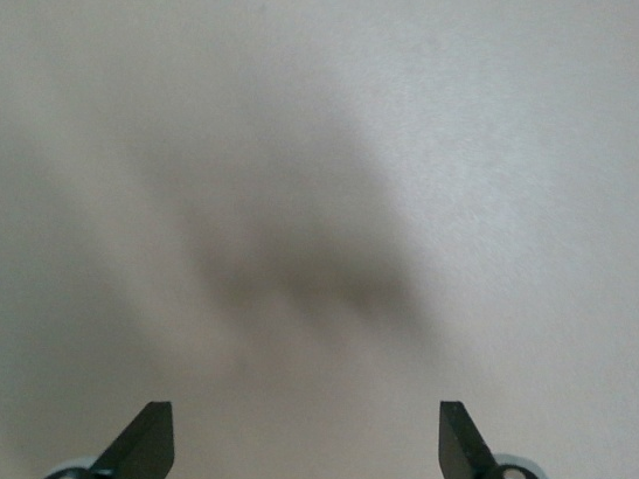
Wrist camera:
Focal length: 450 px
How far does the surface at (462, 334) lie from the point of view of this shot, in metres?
0.247 m.

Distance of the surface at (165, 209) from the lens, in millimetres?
258 mm.

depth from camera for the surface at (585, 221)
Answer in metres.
0.230 m.

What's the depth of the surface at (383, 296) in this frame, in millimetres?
250 mm.

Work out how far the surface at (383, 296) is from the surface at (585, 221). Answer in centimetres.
11.3 cm.

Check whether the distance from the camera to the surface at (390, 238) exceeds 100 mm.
Yes.

